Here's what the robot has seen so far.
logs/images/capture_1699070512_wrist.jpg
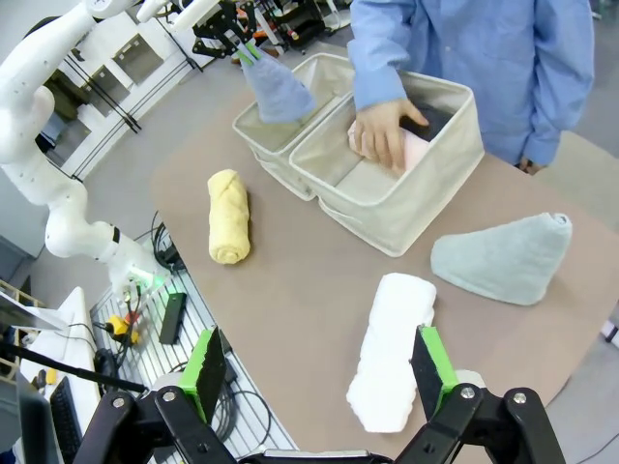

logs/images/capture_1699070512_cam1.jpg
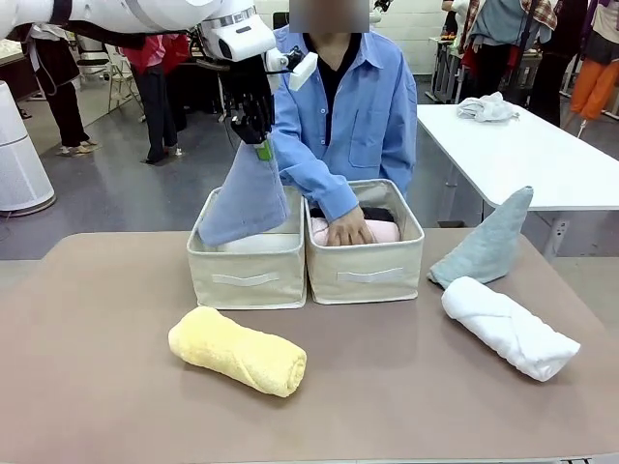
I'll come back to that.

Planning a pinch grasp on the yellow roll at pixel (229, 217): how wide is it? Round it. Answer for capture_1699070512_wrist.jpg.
9cm
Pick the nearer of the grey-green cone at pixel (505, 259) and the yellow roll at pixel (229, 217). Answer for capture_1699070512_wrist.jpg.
The grey-green cone
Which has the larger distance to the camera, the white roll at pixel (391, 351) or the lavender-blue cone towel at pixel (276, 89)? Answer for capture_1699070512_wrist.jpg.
The lavender-blue cone towel
